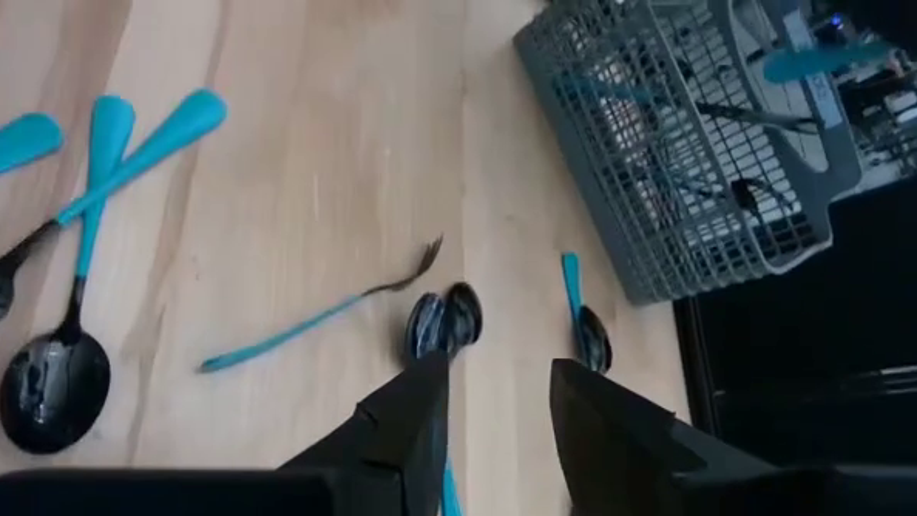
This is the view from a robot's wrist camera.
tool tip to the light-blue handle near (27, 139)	10 inches.
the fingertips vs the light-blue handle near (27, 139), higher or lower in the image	Lower.
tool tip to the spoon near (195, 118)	10 inches.
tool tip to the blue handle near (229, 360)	7 inches.
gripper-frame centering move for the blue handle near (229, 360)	Left: 5 inches, down: 3 inches.
